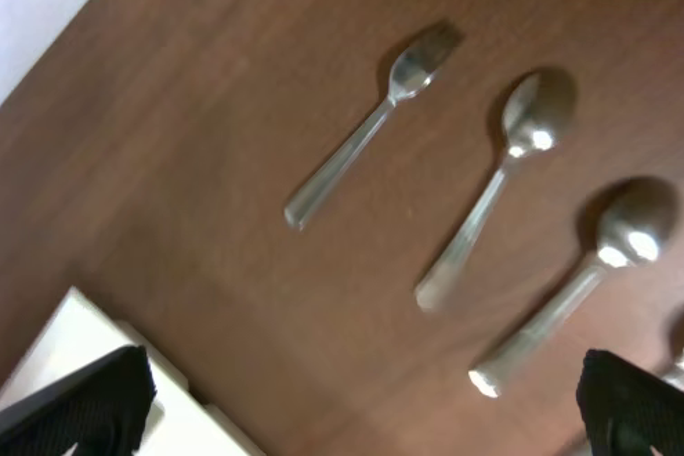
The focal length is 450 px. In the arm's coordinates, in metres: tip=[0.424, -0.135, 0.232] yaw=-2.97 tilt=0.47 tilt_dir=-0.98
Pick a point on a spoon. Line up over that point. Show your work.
Spoon: pixel (636, 225)
Spot straight below the gripper: (427, 253)
Gap right in the picture ~ 0.138 m
Gap up in the picture ~ 0.022 m
Picture right, in the arm's axes = (cos(yaw), sin(yaw)) = (cos(-2.97), sin(-2.97)) = (-0.985, -0.171)
Picture up, in the arm's axes = (-sin(yaw), cos(yaw)) = (0.171, -0.985)
Move = gap right * picture right + gap up * picture up = 0.138 * (-0.985, -0.171) + 0.022 * (0.171, -0.985) = (-0.132, -0.045) m
New position = tip + move = (0.424, -0.135) + (-0.132, -0.045) = (0.292, -0.180) m
Distance to move = sqrt((-0.132)**2 + (-0.045)**2) = 0.139 m
Lined up before moving (within 0.02 m)? 0.139 >= 0.02, so no
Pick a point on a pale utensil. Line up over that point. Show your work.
Pale utensil: pixel (415, 68)
Spot straight below the gripper: (427, 253)
Gap right in the picture ~ -0.009 m
Gap up in the picture ~ 0.134 m
Picture right, in the arm's axes = (cos(yaw), sin(yaw)) = (cos(-2.97), sin(-2.97)) = (-0.985, -0.171)
Picture up, in the arm's axes = (-sin(yaw), cos(yaw)) = (0.171, -0.985)
Move = gap right * picture right + gap up * picture up = -0.009 * (-0.985, -0.171) + 0.134 * (0.171, -0.985) = (0.032, -0.130) m
New position = tip + move = (0.424, -0.135) + (0.032, -0.130) = (0.456, -0.265) m
Distance to move = sqrt(0.032**2 + (-0.130)**2) = 0.134 m
Lined up before moving (within 0.02 m)? 0.134 >= 0.02, so no
